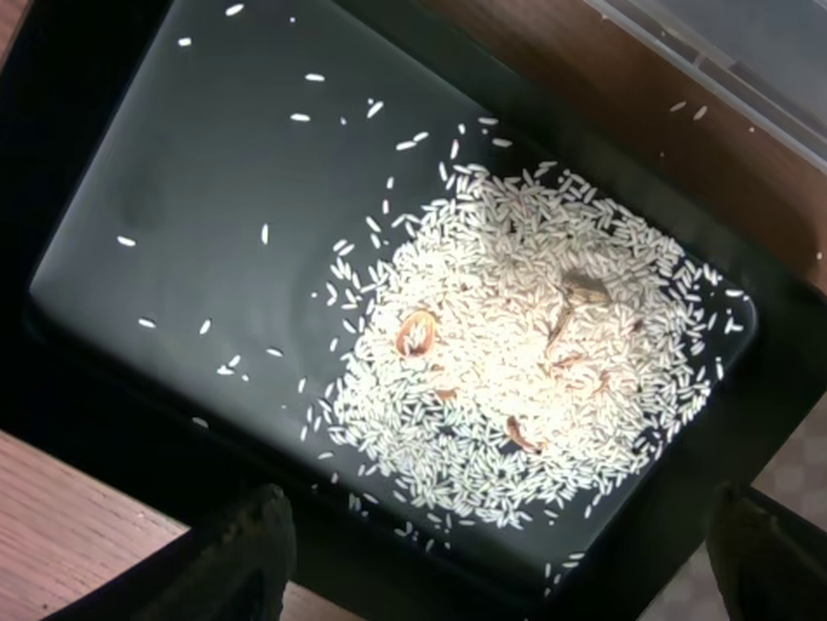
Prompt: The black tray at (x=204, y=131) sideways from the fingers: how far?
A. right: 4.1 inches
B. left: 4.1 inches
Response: B

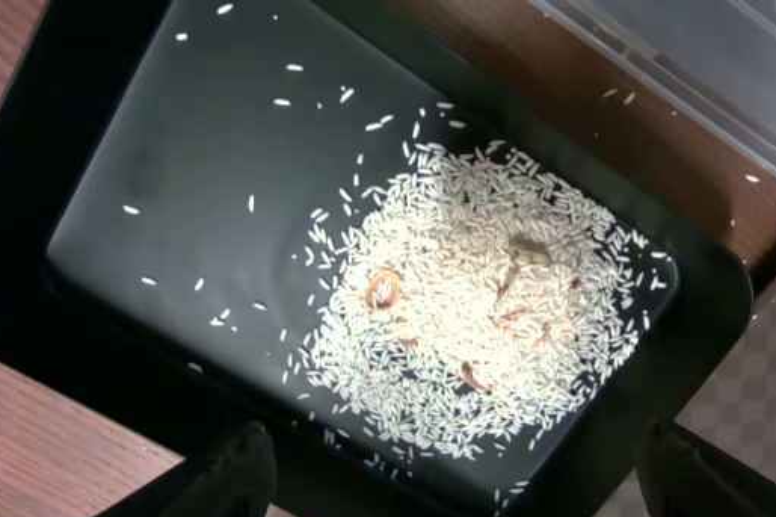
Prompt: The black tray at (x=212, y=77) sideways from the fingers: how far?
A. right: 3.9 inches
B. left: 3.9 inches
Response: B

